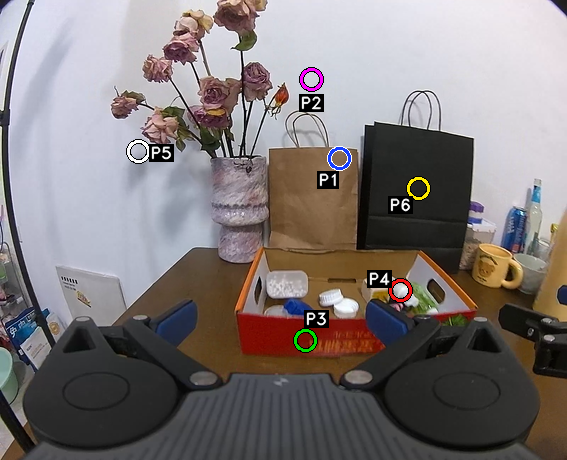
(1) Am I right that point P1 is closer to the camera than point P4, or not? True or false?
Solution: False.
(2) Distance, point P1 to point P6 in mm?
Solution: 187
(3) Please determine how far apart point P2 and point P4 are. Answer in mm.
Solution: 514
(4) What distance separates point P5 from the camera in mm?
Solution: 666
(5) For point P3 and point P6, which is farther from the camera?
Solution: point P6
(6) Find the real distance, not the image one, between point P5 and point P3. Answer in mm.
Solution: 687
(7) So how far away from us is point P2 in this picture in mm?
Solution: 560
